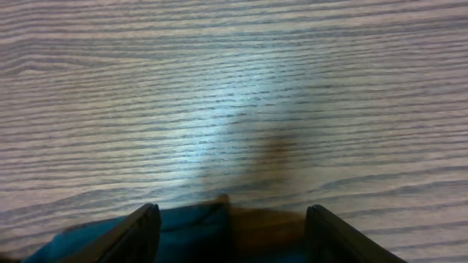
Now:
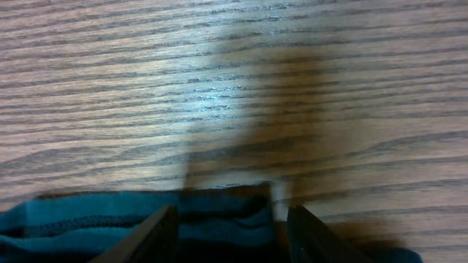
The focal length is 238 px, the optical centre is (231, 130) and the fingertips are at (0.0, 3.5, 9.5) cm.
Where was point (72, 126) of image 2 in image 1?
[115, 172]
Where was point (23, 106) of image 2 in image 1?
[83, 158]
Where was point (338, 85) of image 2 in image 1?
[296, 145]
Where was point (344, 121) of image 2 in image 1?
[302, 169]
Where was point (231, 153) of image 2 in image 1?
[227, 192]
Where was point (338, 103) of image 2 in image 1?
[297, 157]
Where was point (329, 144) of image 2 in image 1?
[293, 184]
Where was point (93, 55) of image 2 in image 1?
[138, 125]
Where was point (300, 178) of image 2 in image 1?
[275, 210]
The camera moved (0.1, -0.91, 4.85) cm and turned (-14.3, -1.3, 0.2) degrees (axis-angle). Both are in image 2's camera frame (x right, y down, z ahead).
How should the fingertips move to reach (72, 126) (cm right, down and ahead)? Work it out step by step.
Match in image 1: (115, 172)
Lens distortion: small
With the camera's turn undone = (115, 172) rotated by (14.3, 1.3, -0.2) degrees = (123, 112)
Shift in x = 123 - 72 = 51 px
Pixels from centre = 123 - 231 = -108 px
Depth = (focal length × move right - pixels from centre × move ahead) / shift = (238 × 0.1 - (-108) × 4.85) / 51 = (23.8 - (-523.8)) / 51 = 547.6 / 51 = 10.7 cm
Right of the camera = (x - centre x) × depth / focal length = (72 - 231) × 10.7 / 238 = -7.1 cm
Down from the camera = (y - centre y) × depth / focal length = (126 - 130) × 10.7 / 238 = -0.2 cm
From the fingertips = (right, down, depth) - fingertips = (-7.1, -0.2, 10.7) - (0.0, 3.5, 9.5) = (-7.1, -3.7, 1.2) cm
Between the fingers? no
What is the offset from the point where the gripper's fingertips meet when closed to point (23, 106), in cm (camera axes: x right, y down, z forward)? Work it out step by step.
Match in image 1: (83, 158)
Lens distortion: small
With the camera's turn undone = (83, 158) rotated by (14.3, 1.3, -0.2) degrees = (90, 99)
Shift in x = 90 - 23 = 67 px
Pixels from centre = 90 - 231 = -141 px
Depth = (focal length × move right - pixels from centre × move ahead) / shift = (238 × 0.1 - (-141) × 4.85) / 67 = (23.8 - (-683.85)) / 67 = 707.65 / 67 = 10.6 cm
Right of the camera = (x - centre x) × depth / focal length = (23 - 231) × 10.6 / 238 = -9.3 cm
Down from the camera = (y - centre y) × depth / focal length = (106 - 130) × 10.6 / 238 = -1.1 cm
From the fingertips = (right, down, depth) - fingertips = (-9.3, -1.1, 10.6) - (0.0, 3.5, 9.5) = (-9.3, -4.6, 1.1) cm
Between the fingers? no
